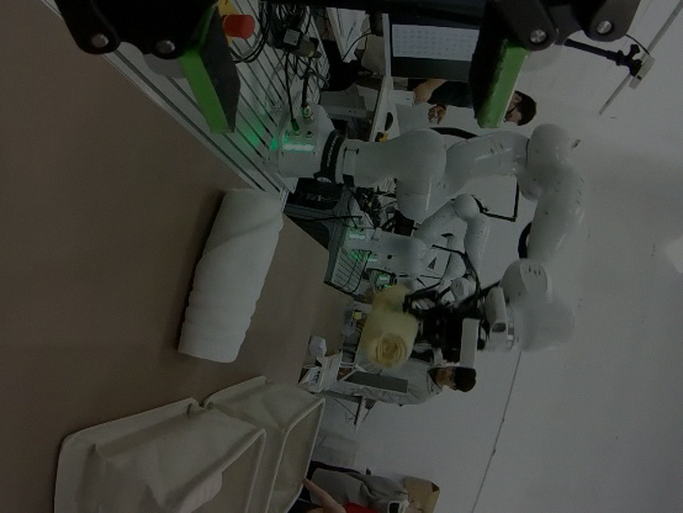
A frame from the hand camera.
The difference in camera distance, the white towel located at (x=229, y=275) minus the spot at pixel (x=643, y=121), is -3.0 meters.
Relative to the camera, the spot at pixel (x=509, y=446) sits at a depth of 4.9 meters.
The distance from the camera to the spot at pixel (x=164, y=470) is 0.4 meters.
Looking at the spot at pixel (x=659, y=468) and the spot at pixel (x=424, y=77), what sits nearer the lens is the spot at pixel (x=424, y=77).
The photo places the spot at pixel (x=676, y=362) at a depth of 4.3 meters.
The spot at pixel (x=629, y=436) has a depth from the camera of 4.4 meters.
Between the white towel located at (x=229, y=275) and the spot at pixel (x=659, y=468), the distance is 6.2 meters.
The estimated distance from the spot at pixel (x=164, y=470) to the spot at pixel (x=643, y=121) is 4.7 meters.
